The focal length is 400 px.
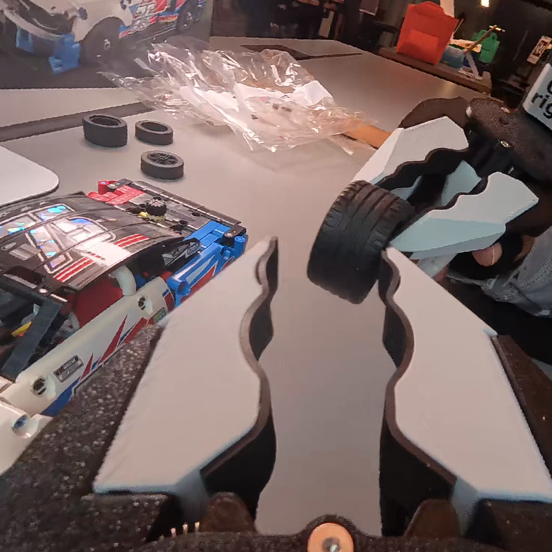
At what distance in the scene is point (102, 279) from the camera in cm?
22.1

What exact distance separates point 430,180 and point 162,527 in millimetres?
209

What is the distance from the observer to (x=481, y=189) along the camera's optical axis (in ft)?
0.605

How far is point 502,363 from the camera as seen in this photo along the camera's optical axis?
0.079m

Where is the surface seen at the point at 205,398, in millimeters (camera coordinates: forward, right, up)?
(79, -13, -24)

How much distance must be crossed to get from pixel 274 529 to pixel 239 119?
509 millimetres

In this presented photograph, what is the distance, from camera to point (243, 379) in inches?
3.23

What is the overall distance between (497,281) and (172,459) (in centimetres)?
32.5

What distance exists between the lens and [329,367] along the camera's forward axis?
0.903 ft

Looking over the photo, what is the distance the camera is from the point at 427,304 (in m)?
0.098

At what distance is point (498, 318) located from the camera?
32.6 centimetres

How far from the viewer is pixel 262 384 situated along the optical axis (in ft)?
0.265

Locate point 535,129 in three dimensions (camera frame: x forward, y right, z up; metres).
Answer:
(0.225, 0.156, 0.087)

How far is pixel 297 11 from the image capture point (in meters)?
4.003

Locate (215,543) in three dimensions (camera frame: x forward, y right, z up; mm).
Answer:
(52, -7, -34)
